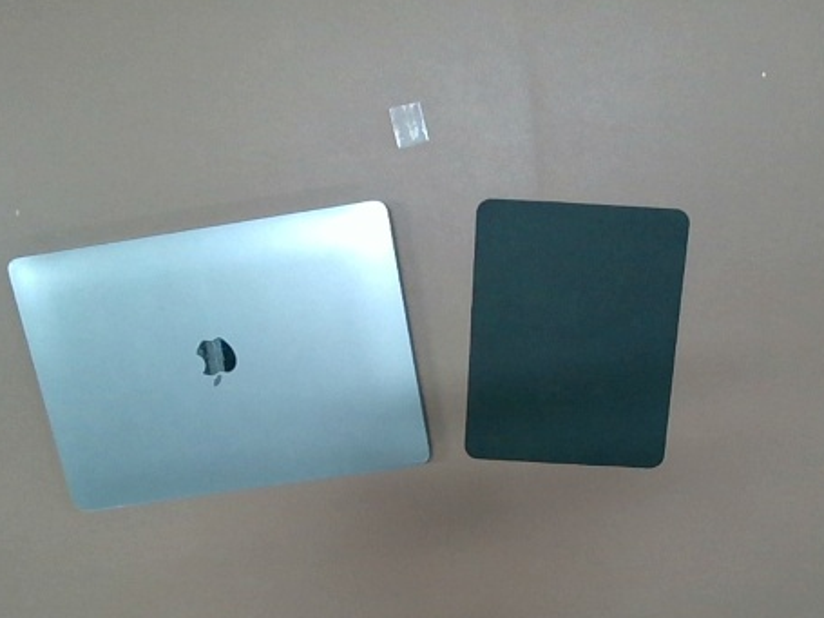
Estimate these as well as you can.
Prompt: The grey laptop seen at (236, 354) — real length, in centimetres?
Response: approximately 29.9 centimetres

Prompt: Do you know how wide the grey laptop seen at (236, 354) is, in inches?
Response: approximately 8.2 inches

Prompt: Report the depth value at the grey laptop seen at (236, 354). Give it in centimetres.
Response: approximately 55.1 centimetres

